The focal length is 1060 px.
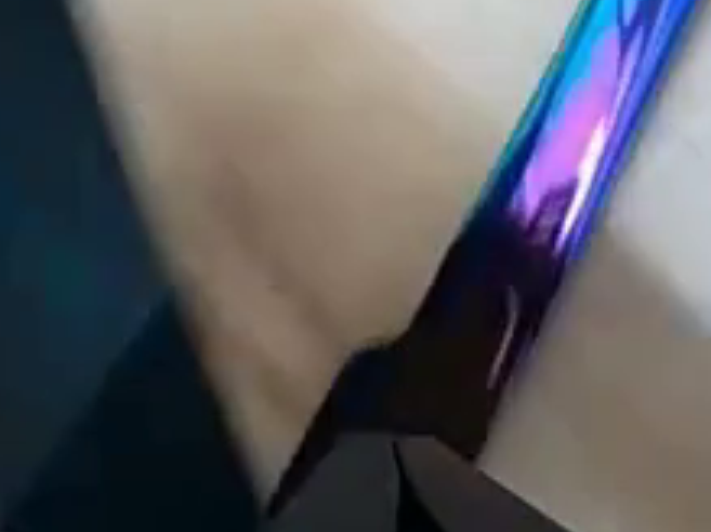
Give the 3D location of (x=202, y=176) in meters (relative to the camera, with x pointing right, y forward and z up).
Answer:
(-0.021, 0.141, 0.012)

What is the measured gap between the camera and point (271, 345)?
13.3 centimetres

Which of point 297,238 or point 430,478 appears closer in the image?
point 430,478

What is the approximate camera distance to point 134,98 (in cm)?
14.8

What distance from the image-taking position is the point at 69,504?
9.4 centimetres

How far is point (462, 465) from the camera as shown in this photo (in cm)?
9.6

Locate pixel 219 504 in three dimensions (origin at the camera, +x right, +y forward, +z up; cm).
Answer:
(-1.4, 10.8, -2.5)

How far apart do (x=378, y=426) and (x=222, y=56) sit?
0.180ft

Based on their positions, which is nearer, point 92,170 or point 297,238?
point 92,170

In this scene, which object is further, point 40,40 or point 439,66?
point 439,66

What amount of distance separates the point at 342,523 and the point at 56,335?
3.0 cm

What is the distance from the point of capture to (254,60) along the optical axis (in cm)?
14.1

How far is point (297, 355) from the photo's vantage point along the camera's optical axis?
13.1cm

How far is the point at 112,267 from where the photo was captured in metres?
0.092

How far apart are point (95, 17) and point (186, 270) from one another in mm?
42

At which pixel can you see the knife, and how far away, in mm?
[615,76], 121 mm

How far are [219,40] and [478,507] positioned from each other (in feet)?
0.269

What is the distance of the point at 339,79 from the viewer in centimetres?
13.6
